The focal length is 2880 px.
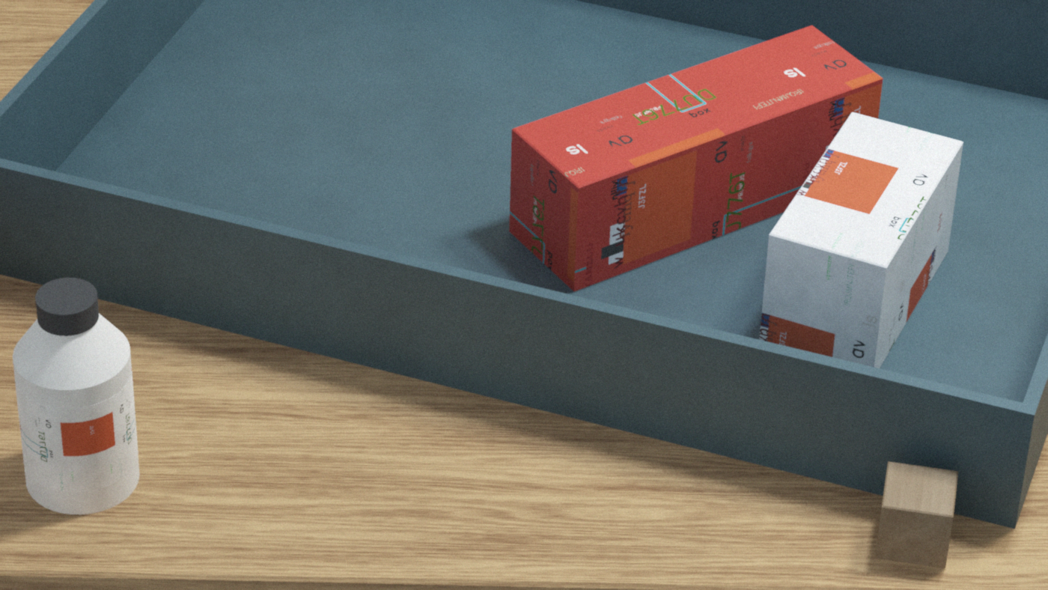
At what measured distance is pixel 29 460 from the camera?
1.445m

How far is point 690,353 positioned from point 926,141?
0.718 feet

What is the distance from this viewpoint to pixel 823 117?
1.645m

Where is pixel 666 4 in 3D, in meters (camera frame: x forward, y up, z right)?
(1.829, 0.184, 0.090)

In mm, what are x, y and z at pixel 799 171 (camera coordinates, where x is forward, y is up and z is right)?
(1658, 71, 158)

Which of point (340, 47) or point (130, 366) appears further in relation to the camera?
point (340, 47)

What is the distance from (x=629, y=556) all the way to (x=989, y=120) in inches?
17.92

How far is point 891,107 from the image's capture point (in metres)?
1.761

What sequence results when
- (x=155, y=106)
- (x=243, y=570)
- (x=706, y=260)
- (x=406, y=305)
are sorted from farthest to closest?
(x=155, y=106), (x=706, y=260), (x=406, y=305), (x=243, y=570)

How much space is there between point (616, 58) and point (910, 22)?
18.3 cm

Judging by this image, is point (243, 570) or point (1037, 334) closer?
point (243, 570)

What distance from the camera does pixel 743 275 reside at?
1.621 meters

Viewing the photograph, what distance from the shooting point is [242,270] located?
1.544m

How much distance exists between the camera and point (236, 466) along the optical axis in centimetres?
148.5

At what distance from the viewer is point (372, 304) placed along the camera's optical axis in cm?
152.6

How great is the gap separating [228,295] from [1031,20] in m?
0.529

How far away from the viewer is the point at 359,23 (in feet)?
5.979
